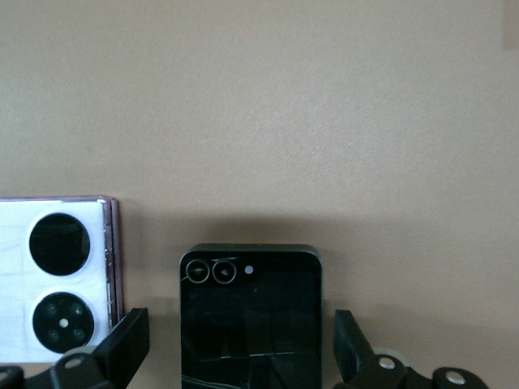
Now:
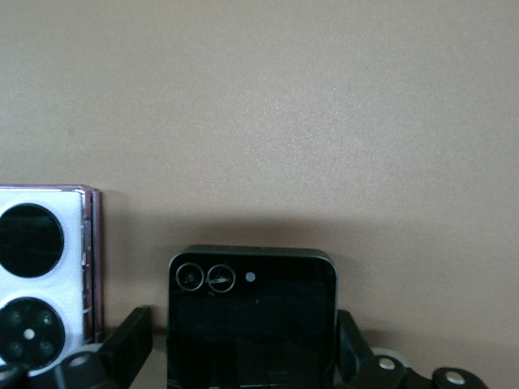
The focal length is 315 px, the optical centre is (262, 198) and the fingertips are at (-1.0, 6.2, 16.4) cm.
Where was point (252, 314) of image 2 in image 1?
[251, 301]
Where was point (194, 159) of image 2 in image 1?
[197, 169]
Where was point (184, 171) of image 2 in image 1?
[189, 180]
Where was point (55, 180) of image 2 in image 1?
[78, 191]
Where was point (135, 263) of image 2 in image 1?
[149, 261]
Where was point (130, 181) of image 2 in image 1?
[143, 191]
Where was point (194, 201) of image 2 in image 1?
[198, 206]
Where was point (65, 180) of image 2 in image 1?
[86, 191]
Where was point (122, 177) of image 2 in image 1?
[136, 187]
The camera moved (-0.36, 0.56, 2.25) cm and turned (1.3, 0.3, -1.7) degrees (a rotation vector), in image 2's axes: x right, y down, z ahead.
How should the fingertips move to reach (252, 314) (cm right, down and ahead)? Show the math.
In image 1: (251, 301)
Lens distortion: small
With the camera's turn undone = (251, 301) rotated by (-1.3, -0.3, 1.7) degrees = (246, 309)
Parallax in x = 246 - 252 = -6 px, too small to triangulate
Depth by eye ≈ 13.1 cm
Right of the camera = (x - centre x) · depth / focal length = (252 - 262) · 13.1 / 315 = -0.4 cm
Down from the camera = (y - centre y) · depth / focal length = (314 - 198) · 13.1 / 315 = 4.8 cm
From the fingertips = (right, down, depth) - fingertips = (-0.4, 4.8, 13.1) - (-1.0, 6.2, 16.4) = (0.6, -1.4, -3.3) cm
Between the fingers? maybe
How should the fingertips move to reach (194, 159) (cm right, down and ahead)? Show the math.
In image 1: (197, 169)
Lens distortion: small
With the camera's turn undone = (197, 169) rotated by (-1.3, -0.3, 1.7) degrees = (196, 174)
Parallax in y = 174 - 159 = 15 px
Pixels from centre = 174 - 198 = -24 px
Depth = (focal length · move down - pixels from centre · move ahead) / parallax = (315 · 0.56 - (-24) · 2.25) / 15 = (176.4 - (-54)) / 15 = 230.4 / 15 = 15.4 cm
Right of the camera = (x - centre x) · depth / focal length = (194 - 262) · 15.4 / 315 = -3.3 cm
Down from the camera = (y - centre y) · depth / focal length = (159 - 198) · 15.4 / 315 = -1.9 cm
From the fingertips = (right, down, depth) - fingertips = (-3.3, -1.9, 15.4) - (-1.0, 6.2, 16.4) = (-2.3, -8.1, -1.0) cm
Between the fingers? no
